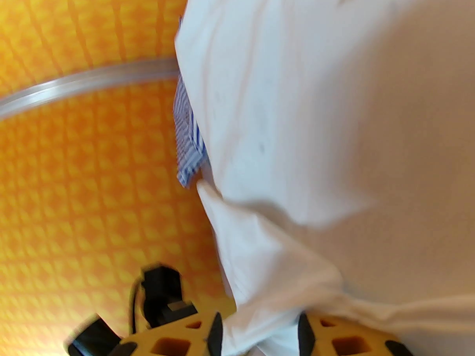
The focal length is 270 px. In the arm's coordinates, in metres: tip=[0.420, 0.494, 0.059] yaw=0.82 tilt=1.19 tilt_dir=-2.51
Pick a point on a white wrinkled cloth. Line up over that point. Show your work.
White wrinkled cloth: at (346, 93)
Going straight down, the gripper lands at: (354, 277)
Offset right in the picture ~ -0.016 m
Offset up in the picture ~ 0.078 m
Picture right, in the arm's axes = (cos(yaw), sin(yaw)) = (cos(0.82), sin(0.82)) = (0.682, 0.731)
Picture up, in the arm's axes = (-sin(yaw), cos(yaw)) = (-0.731, 0.682)
Move = offset right * picture right + offset up * picture up = -0.016 * (0.682, 0.731) + 0.078 * (-0.731, 0.682) = (-0.068, 0.042) m
New position = tip + move = (0.420, 0.494) + (-0.068, 0.042) = (0.352, 0.536) m
Distance to move = sqrt((-0.068)**2 + 0.042**2) = 0.080 m
Lined up before moving (within 0.02 m)? 0.080 >= 0.02, so no
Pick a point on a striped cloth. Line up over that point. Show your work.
Striped cloth: at (190, 148)
Going straight down, the gripper lands at: (354, 277)
Offset right in the picture ~ -0.293 m
Offset up in the picture ~ 0.011 m
Picture right, in the arm's axes = (cos(yaw), sin(yaw)) = (cos(0.82), sin(0.82)) = (0.682, 0.731)
Picture up, in the arm's axes = (-sin(yaw), cos(yaw)) = (-0.731, 0.682)
Move = offset right * picture right + offset up * picture up = -0.293 * (0.682, 0.731) + 0.011 * (-0.731, 0.682) = (-0.208, -0.207) m
New position = tip + move = (0.420, 0.494) + (-0.208, -0.207) = (0.212, 0.287) m
Distance to move = sqrt((-0.208)**2 + (-0.207)**2) = 0.293 m
Lined up before moving (within 0.02 m)? 0.293 >= 0.02, so no
